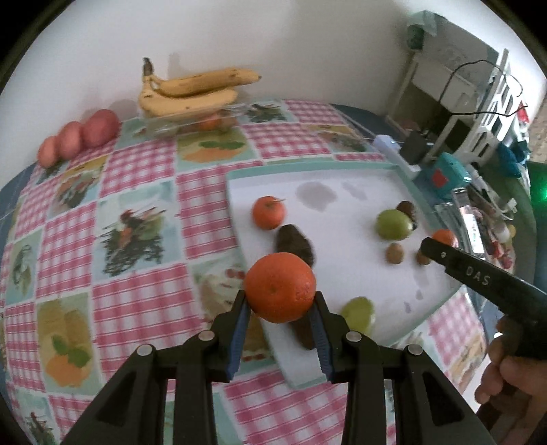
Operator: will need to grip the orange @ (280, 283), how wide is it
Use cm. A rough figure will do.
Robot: Looks like 4 cm.
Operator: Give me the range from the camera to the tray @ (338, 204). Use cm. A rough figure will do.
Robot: Roughly 27 cm from the viewpoint.
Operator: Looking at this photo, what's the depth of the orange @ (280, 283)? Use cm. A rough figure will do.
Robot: 10 cm.
